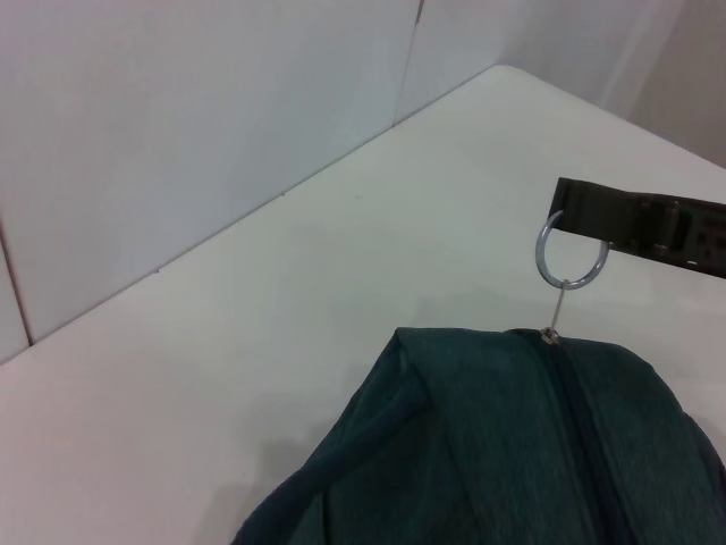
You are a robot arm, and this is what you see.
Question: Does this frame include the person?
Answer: No.

